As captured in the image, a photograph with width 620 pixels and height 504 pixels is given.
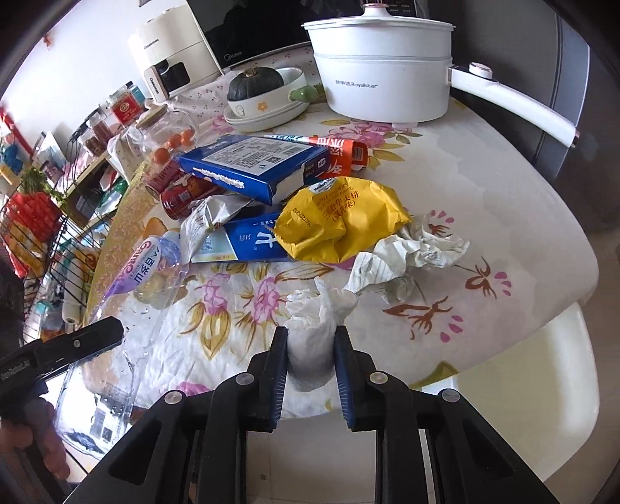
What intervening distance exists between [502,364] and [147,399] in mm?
365

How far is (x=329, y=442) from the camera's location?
392 millimetres

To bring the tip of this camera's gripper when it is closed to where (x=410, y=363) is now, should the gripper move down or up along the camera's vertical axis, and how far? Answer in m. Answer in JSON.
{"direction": "down", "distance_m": 0.030}

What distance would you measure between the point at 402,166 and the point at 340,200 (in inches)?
5.35

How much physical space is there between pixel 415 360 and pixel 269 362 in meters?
0.119

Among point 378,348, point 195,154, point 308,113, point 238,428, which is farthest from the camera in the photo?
point 308,113

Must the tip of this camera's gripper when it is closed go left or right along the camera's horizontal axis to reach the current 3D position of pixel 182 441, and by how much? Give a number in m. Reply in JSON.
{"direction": "left", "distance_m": 0.041}

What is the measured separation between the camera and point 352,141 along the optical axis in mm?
219

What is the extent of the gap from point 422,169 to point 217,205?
0.757 feet

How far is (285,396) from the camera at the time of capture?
17.0 cm

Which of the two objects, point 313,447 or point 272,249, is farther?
point 313,447

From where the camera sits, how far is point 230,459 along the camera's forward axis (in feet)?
0.143

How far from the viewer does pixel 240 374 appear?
0.080 meters

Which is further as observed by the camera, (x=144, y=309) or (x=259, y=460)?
(x=259, y=460)

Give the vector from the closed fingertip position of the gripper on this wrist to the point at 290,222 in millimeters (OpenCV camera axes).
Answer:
(-17, -74, 46)

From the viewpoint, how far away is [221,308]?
0.221 metres

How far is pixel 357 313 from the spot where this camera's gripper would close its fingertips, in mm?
67

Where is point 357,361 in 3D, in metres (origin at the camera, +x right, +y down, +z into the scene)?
(0.018, 0.036, 0.090)

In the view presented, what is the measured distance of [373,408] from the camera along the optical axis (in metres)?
0.069

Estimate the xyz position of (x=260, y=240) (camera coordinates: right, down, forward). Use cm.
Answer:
(-4.5, -2.8, 20.5)

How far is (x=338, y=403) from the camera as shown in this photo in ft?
0.525

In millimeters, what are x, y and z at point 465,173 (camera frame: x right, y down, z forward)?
(188, -121, 229)

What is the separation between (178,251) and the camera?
0.200 metres

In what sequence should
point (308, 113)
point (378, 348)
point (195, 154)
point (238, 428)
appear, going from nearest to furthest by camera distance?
1. point (238, 428)
2. point (378, 348)
3. point (195, 154)
4. point (308, 113)

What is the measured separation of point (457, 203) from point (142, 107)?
2.869 ft

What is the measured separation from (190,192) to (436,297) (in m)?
0.303

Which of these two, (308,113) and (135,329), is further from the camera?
(308,113)
